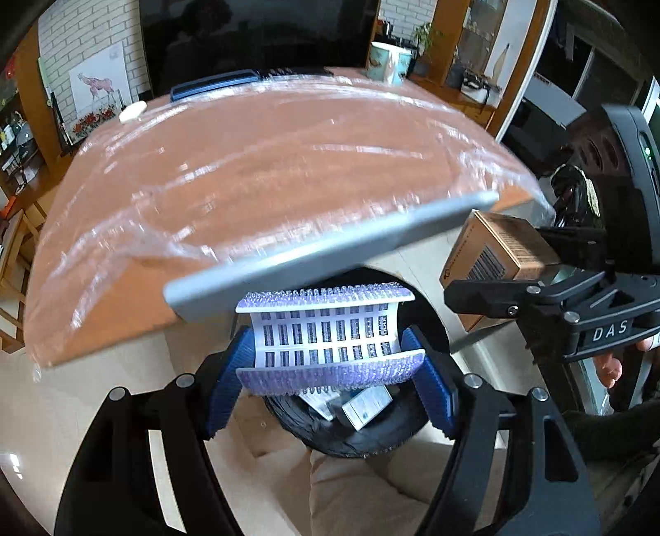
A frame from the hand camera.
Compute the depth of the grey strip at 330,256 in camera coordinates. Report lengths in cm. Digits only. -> 15.4
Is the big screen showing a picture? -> No, the screen is dark.
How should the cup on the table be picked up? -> Grip it gently around its sides and keep it upright in case there is liquid inside.
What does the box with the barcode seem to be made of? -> It seems to be made of brown cardboard.
